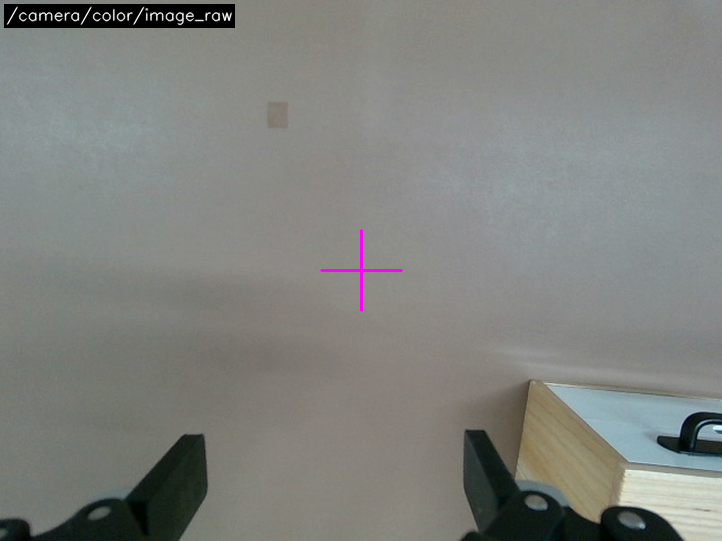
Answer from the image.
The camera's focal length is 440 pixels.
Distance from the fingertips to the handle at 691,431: 39cm.
